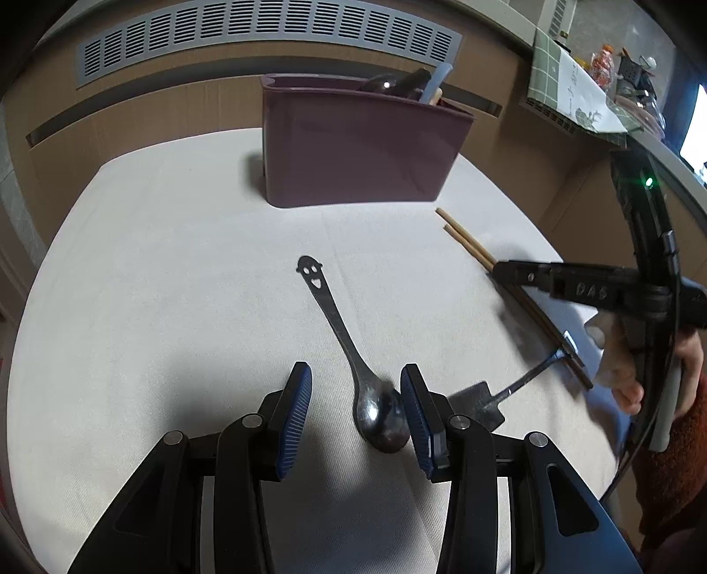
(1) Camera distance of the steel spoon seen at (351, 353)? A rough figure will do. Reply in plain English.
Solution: Depth: 0.15 m.
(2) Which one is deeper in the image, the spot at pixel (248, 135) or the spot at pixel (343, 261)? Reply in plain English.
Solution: The farther one is the spot at pixel (248, 135).
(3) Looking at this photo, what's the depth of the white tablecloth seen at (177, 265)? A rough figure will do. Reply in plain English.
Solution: It's about 0.16 m away.
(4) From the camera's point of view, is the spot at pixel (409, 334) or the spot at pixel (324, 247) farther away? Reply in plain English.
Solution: the spot at pixel (324, 247)
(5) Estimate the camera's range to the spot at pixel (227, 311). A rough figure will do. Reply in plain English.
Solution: 0.15 m, roughly.
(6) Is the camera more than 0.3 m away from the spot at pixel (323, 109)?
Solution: no
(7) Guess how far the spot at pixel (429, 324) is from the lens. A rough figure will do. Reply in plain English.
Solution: Looks like 0.17 m.
